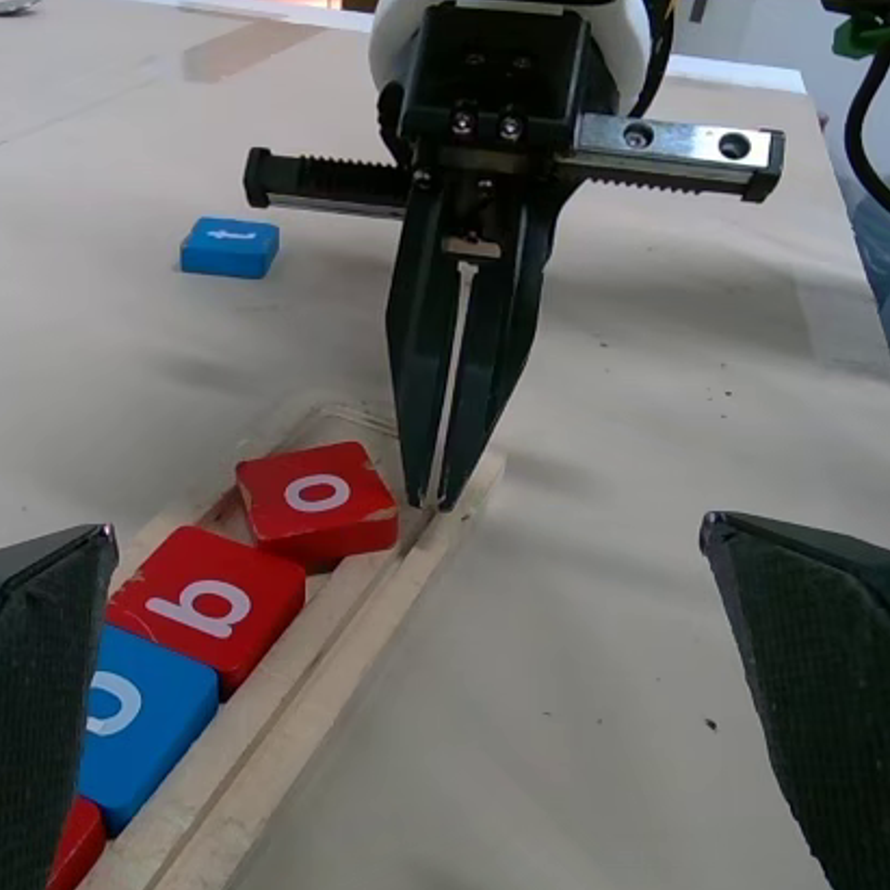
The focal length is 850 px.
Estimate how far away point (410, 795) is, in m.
0.145
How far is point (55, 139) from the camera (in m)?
0.404
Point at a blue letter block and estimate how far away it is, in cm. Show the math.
Location: (228, 245)
Edge pixels: (182, 243), (275, 252)
Size in pixels = sqrt((275 - 182)**2 + (252 - 243)**2) = 93 px
Physical size ~ 3.2 cm
Depth = focal length * physical size / size in pixels = 850 * 3.2 / 93 = 29.2 cm
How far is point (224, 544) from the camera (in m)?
0.179
